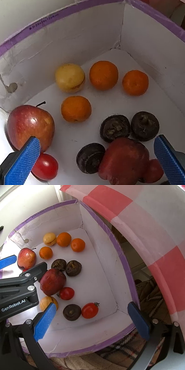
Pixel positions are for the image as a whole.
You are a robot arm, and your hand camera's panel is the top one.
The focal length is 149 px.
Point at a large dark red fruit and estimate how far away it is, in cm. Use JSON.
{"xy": [124, 162], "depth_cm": 18.1}
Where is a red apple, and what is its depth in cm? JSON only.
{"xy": [30, 125], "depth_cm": 19.5}
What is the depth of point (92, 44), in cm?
26.6
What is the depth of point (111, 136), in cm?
21.9
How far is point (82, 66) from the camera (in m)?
0.287
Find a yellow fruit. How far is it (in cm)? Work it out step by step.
Pixel: (69, 77)
Edges: (63, 64), (76, 91)
Apparent size = √((76 - 63)² + (91 - 64)²) = 30 px
Real size ≈ 5.2 cm
Distance = focal length × real size / apparent size = 149 × 5.2 / 30 = 25.8 cm
